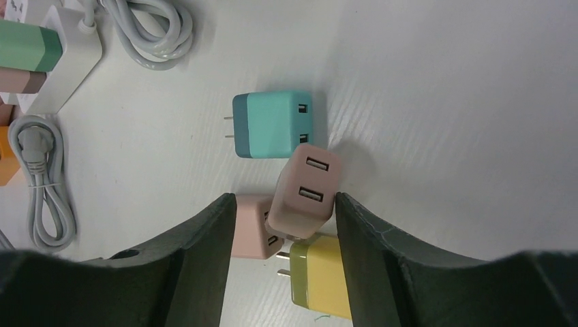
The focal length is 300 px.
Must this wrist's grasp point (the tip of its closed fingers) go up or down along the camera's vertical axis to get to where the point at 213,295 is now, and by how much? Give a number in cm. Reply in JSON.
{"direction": "down", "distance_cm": 3.1}

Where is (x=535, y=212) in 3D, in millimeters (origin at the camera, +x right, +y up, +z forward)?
(115, -22, 135)

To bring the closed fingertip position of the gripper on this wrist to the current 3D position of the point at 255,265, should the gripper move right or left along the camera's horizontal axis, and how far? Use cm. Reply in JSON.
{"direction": "left", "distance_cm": 2.3}

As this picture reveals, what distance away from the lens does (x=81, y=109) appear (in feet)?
1.120

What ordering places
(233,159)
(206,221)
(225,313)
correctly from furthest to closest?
1. (225,313)
2. (233,159)
3. (206,221)

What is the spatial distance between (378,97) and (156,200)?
0.753 feet

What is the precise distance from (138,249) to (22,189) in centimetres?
55.2

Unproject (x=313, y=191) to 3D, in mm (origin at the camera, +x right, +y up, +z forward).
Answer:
(13, -14, 147)

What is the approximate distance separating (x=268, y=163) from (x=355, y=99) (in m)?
0.075

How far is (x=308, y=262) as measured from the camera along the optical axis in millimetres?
171

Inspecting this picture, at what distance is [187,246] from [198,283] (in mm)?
17

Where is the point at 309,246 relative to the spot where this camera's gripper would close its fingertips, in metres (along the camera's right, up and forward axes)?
(0.014, -0.032, 0.025)

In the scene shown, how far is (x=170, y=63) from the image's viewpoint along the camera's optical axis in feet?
0.768

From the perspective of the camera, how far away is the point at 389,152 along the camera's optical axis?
0.167m

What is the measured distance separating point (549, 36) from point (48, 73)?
1.307ft

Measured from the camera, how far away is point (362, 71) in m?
0.168

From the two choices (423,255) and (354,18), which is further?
(354,18)

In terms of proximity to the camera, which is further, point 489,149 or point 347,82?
point 347,82

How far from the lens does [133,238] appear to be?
1.045 feet

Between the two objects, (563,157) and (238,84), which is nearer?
(563,157)

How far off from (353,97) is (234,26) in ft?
0.343

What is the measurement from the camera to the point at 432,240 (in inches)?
6.32

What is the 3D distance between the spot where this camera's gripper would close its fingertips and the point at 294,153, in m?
0.024

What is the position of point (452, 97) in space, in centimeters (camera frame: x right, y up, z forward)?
(8.3, 3.4, 14.7)

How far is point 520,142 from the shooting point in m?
0.135

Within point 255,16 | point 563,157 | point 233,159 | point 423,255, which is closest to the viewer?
point 423,255

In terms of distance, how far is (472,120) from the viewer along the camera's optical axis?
0.471 feet
